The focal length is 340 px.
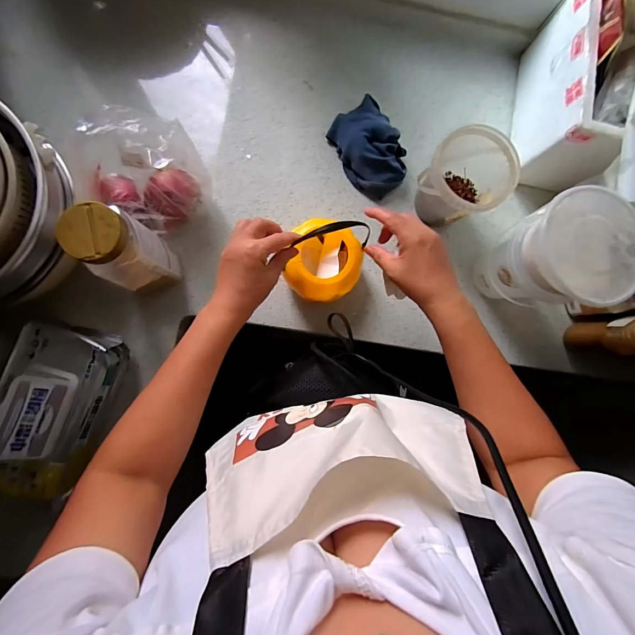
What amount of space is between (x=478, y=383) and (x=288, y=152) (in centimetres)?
47.1

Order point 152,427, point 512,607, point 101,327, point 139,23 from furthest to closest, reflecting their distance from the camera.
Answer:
point 139,23, point 101,327, point 152,427, point 512,607

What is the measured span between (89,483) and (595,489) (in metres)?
0.389

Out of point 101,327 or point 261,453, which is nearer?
point 261,453

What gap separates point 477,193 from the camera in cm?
55.1

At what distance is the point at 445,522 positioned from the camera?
21.6 centimetres

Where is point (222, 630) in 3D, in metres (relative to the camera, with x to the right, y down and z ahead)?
(-0.045, 0.149, 0.168)

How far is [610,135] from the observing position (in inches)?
18.07

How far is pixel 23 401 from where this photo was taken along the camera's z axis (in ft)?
1.364

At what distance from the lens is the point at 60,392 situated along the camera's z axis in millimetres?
439

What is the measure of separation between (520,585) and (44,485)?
1.752 ft

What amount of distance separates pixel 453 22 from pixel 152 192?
2.019 feet

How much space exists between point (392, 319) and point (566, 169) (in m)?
0.357

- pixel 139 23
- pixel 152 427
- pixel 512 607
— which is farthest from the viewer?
pixel 139 23

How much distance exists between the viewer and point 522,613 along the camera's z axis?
16.2 centimetres

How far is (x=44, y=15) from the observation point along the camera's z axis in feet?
1.793

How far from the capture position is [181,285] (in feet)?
1.798

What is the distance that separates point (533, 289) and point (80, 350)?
2.008 feet

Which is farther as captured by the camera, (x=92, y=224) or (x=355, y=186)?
(x=355, y=186)

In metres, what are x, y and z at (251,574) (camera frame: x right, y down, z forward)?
(-0.036, 0.143, 0.195)

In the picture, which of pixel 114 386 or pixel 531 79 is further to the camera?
pixel 531 79

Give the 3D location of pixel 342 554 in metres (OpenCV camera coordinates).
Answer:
(0.016, 0.150, 0.221)

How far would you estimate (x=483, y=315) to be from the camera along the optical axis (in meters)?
0.606
